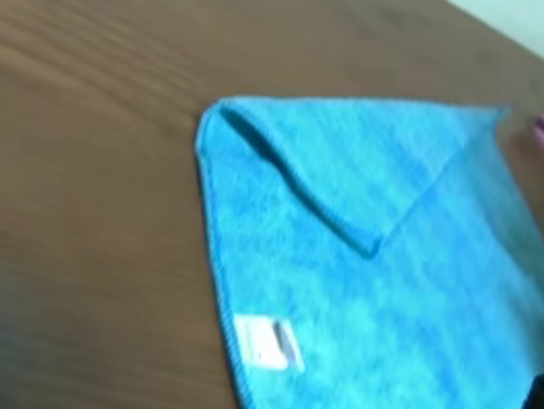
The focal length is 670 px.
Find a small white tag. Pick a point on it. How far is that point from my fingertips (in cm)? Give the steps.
Where the fingertips would meet: pixel (198, 407), depth ≈ 9.5 cm
Small white tag: pixel (267, 342), depth ≈ 29.3 cm
Ahead = object depth − fingertip depth = 29.3 − 9.5 = 19.8 cm
Right of the fingertips ≈ 2.8 cm
Down from the fingertips ≈ 4.1 cm
Total distance = √(ahead² + right² + down²) = √(19.8² + 2.8² + 4.1²) = 20.4 cm
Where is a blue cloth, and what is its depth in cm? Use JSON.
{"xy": [376, 243], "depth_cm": 37.6}
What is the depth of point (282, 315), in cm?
30.7
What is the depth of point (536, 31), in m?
0.79
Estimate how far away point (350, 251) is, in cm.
36.3
